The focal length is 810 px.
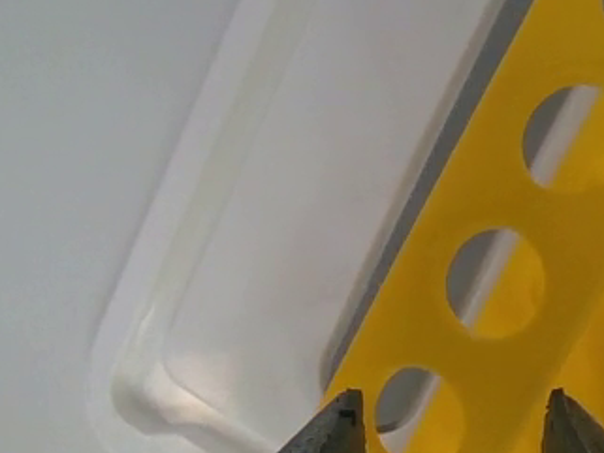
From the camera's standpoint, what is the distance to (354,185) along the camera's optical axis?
0.877 feet

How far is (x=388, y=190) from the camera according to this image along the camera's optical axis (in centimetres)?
26.2

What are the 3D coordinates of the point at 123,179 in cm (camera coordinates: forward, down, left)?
(32.7, -1.7, 6.4)

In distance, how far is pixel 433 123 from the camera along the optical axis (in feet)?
0.841

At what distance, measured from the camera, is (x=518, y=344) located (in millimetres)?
152

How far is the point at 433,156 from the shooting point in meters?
0.256

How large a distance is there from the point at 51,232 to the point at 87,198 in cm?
2.1

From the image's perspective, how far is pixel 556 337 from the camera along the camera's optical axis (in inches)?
5.89

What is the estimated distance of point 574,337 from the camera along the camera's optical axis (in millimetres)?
149

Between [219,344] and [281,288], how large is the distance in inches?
1.21

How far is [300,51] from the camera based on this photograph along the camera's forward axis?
0.281 metres

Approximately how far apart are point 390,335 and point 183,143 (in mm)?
163

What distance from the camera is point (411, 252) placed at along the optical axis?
16.0cm

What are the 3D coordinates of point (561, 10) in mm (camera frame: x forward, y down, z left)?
(155, -42, -50)

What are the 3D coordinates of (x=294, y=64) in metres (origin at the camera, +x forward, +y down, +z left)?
(0.282, -0.053, 0.001)
